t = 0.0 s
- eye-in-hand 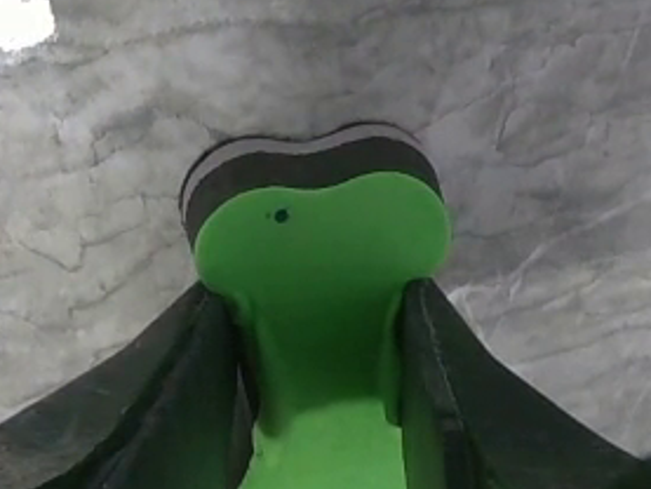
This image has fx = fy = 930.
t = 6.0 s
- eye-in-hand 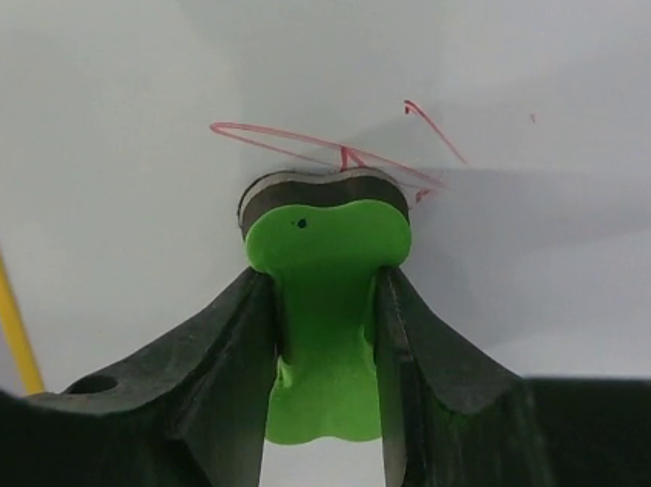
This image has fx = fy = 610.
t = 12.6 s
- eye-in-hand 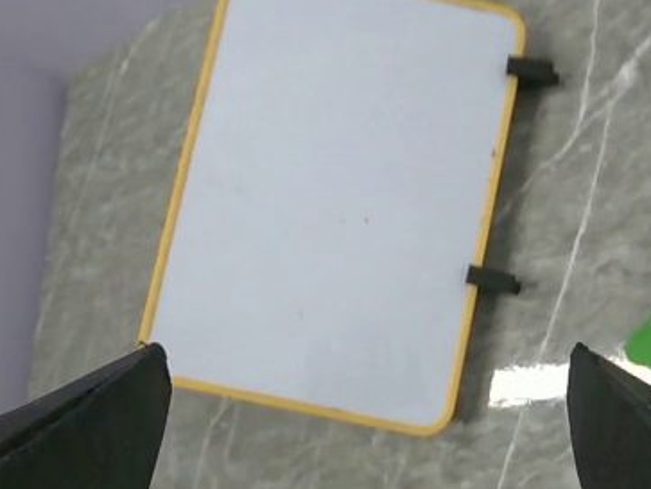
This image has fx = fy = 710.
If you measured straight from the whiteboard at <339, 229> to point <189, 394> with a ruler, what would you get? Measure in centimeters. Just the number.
28.3
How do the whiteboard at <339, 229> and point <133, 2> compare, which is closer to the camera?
whiteboard at <339, 229>
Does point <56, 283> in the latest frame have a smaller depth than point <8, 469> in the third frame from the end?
no
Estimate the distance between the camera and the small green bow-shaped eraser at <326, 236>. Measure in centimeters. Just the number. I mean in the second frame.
12.7
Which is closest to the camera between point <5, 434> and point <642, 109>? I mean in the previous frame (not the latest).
point <5, 434>
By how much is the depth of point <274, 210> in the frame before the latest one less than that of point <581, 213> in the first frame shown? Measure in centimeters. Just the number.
3.1
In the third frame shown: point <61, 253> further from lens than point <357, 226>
yes
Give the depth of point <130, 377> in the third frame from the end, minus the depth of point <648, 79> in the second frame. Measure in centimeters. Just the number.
-2.2
